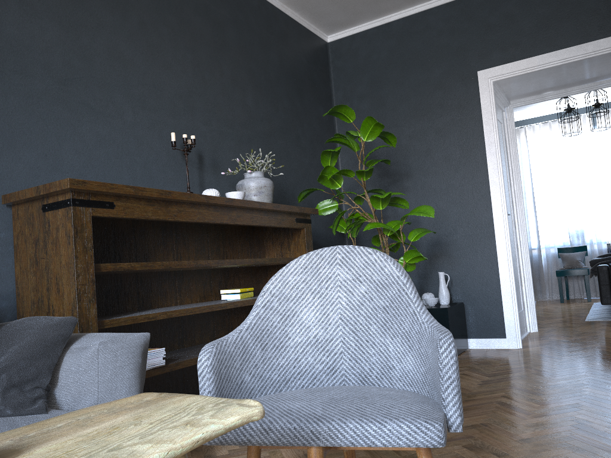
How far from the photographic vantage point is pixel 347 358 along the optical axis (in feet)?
5.02

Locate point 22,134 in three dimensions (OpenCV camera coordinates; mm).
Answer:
(-1260, -460, 2360)

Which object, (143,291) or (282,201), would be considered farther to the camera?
(282,201)

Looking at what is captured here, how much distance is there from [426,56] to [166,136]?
103 inches

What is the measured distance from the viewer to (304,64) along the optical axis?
15.3 ft

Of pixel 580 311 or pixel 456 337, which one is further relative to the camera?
pixel 580 311

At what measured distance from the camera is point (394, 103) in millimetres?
4783

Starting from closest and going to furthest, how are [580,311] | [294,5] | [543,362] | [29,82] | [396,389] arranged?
[396,389], [29,82], [543,362], [294,5], [580,311]

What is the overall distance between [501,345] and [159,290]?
2802 mm

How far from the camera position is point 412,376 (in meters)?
1.39

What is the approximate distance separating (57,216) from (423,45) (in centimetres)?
363

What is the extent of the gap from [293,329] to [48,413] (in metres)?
0.71

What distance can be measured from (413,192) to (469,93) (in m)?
0.94

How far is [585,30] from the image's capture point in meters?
4.00

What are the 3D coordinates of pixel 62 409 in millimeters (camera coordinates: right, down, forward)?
(-712, 504, 1550)

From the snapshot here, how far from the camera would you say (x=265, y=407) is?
1.31 metres

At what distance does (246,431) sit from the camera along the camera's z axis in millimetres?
1218

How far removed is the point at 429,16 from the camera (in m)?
4.63

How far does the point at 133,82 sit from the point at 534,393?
2.76m

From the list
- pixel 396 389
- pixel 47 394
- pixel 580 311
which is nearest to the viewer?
pixel 396 389

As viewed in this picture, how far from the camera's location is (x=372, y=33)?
4.91m

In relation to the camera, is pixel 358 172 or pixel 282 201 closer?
pixel 358 172

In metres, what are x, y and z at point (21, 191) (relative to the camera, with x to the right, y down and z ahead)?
(-1.16, -0.19, 2.16)
